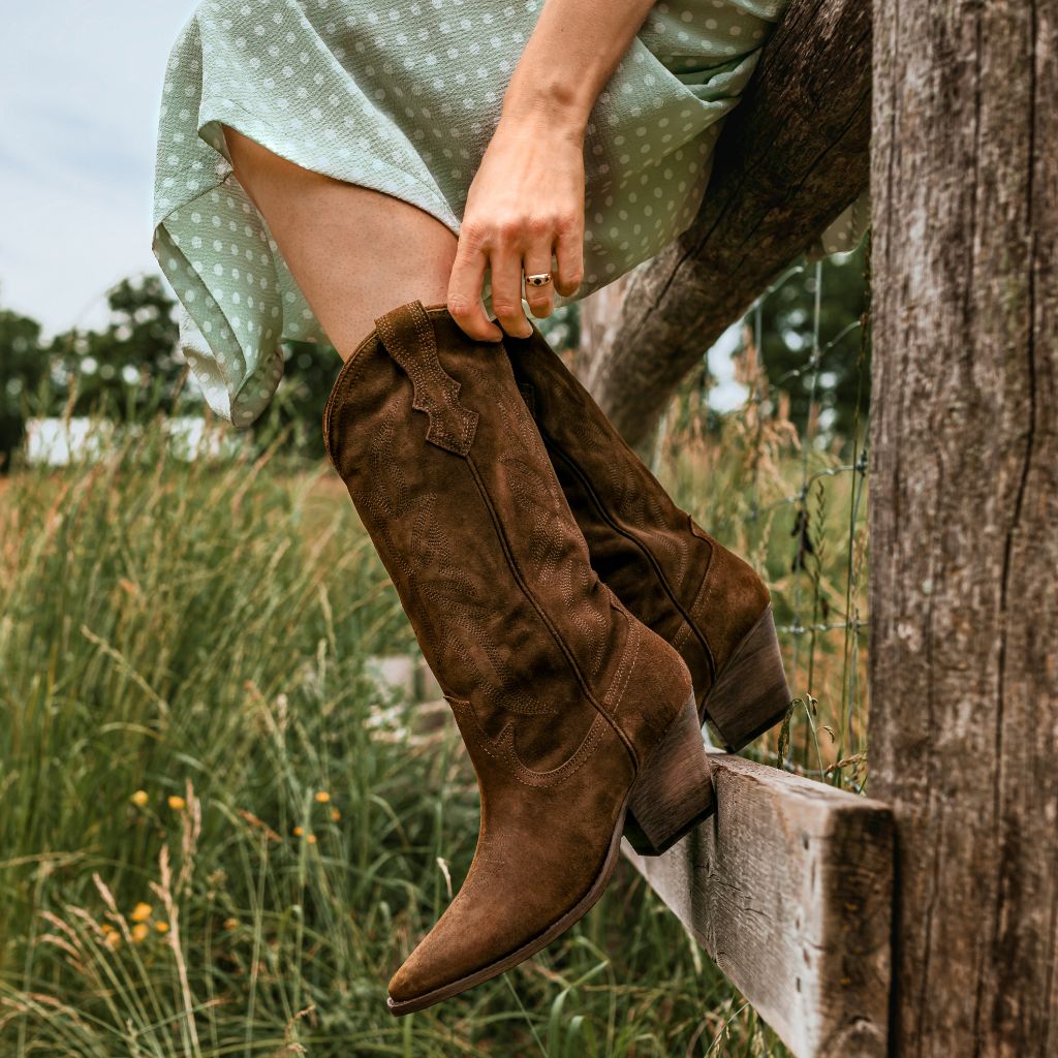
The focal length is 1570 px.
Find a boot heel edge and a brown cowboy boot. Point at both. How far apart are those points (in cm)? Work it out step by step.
Boot heel edge: pixel (671, 786), depth ≈ 85.0 cm
Brown cowboy boot: pixel (508, 645), depth ≈ 82.8 cm
Gap across the image ≈ 11.8 cm
Depth gap = 85.0 - 82.8 = 2.2 cm
Distance = √(gap across the image² + depth gap²) = √(11.8² + 2.2²) = 12.0 cm
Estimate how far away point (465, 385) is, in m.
0.836
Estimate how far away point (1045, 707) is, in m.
0.656
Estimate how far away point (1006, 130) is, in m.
0.666
